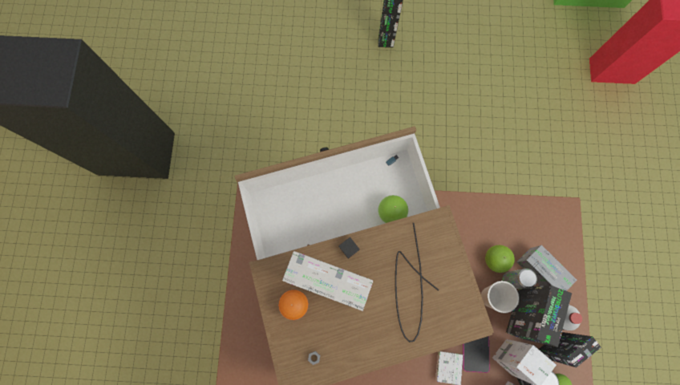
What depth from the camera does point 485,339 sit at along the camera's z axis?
1.352 m

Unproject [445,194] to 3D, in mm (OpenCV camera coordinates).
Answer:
(337, 6, 1461)

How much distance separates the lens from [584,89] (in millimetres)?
2327

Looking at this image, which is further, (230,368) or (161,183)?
(161,183)

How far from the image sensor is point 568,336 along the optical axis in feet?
4.230

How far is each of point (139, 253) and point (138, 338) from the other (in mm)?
382

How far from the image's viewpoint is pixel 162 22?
242.0 cm

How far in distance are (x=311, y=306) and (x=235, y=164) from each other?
1.296 metres

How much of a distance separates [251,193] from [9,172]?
1.654 metres

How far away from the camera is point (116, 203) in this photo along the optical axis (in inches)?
86.46

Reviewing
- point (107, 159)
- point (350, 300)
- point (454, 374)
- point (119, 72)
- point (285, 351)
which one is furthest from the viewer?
point (119, 72)

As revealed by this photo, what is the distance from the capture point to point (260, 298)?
3.597 feet

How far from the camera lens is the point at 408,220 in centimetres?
114.0

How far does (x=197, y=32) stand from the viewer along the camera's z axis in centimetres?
240.6

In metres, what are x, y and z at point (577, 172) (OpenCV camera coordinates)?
(1.158, -0.100, 2.227)

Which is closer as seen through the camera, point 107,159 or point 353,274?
point 353,274

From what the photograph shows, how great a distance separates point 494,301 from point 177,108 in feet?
5.758
